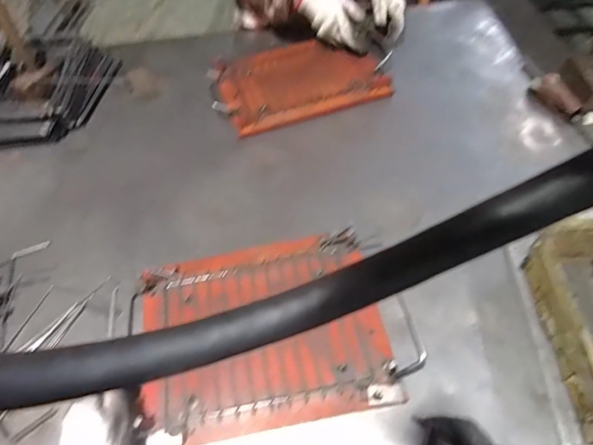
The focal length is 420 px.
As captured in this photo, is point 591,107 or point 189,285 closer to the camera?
point 189,285

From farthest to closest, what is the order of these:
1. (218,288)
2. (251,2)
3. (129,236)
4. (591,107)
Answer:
(251,2) > (591,107) > (129,236) > (218,288)

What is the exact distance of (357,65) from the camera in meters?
0.874

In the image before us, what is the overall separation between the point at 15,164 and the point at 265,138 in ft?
1.545

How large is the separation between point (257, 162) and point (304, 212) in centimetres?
13.1

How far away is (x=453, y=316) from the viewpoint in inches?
20.56

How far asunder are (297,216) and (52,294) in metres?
0.377

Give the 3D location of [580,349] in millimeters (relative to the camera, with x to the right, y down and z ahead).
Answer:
(292, 131, 429)

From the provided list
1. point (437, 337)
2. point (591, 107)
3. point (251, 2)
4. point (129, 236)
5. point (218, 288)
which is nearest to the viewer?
point (437, 337)

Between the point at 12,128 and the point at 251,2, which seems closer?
the point at 12,128

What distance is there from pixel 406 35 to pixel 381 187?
15.92 inches

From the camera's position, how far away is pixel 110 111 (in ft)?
2.787

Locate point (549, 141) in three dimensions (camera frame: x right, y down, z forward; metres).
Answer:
(0.415, -0.132, 0.694)

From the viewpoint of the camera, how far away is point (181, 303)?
559 mm

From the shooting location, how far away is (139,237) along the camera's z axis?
630mm

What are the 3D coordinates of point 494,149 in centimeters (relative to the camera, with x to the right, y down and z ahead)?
(32.6, -12.0, 69.8)

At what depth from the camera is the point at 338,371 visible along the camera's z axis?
0.486m

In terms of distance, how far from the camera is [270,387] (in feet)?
1.590

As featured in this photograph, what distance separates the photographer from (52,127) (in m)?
0.780

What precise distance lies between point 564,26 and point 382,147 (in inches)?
77.95

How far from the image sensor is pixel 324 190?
67.2cm

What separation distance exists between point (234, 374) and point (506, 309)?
0.347 m

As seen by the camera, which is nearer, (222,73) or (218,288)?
(218,288)
